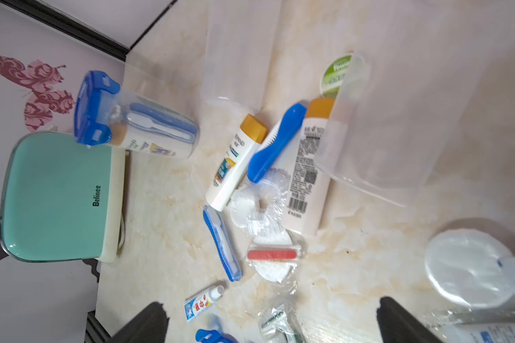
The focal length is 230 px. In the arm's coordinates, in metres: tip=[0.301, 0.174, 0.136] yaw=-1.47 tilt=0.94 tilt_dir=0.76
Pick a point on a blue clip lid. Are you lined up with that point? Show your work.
Blue clip lid: at (97, 107)
Going straight down, the gripper lands at: (367, 278)
Gap right in the picture ≈ -0.239 m
Gap up in the picture ≈ 0.167 m
Picture right, in the arm's axes = (cos(yaw), sin(yaw)) = (cos(-1.47), sin(-1.47)) = (0.101, -0.995)
Picture up, in the arm's axes = (-sin(yaw), cos(yaw)) = (0.995, 0.101)
Move = gap right * picture right + gap up * picture up = -0.239 * (0.101, -0.995) + 0.167 * (0.995, 0.101) = (0.142, 0.255) m
Goal = tip + move = (0.301, 0.174) + (0.142, 0.255) = (0.443, 0.429) m
Distance to move = sqrt(0.142^2 + 0.255^2) = 0.292 m
Lined up (within 0.02 m)? 0.292 >= 0.02, so no
